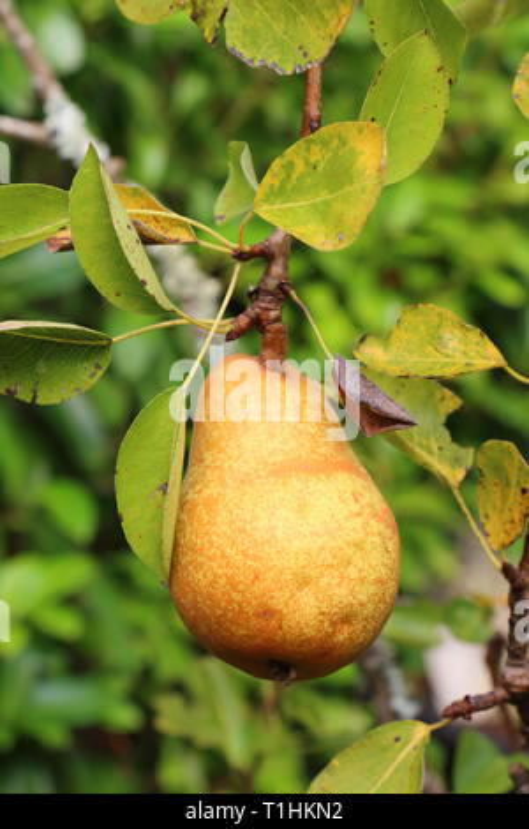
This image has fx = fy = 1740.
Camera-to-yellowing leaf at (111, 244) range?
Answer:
0.491 metres
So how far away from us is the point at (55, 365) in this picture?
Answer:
0.520 metres
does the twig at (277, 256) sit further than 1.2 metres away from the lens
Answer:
no
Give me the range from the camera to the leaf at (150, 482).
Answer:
0.515 metres
